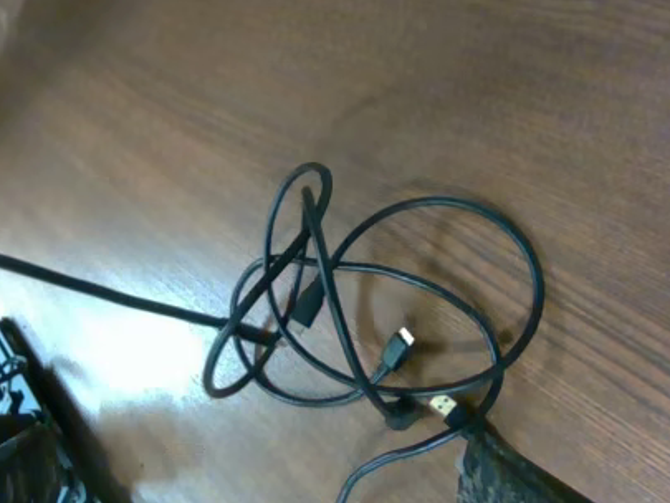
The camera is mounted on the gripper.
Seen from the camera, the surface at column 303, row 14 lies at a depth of 46 centimetres.
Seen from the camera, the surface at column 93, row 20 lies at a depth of 65 centimetres.
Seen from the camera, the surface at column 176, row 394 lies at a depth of 45 centimetres.
